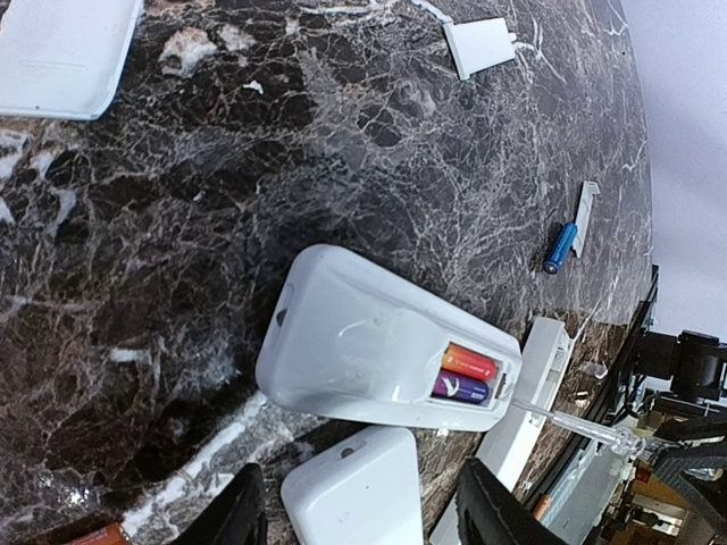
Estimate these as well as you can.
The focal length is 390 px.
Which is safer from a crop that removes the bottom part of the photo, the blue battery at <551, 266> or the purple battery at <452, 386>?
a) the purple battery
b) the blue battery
b

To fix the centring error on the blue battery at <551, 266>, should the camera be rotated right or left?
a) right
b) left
a

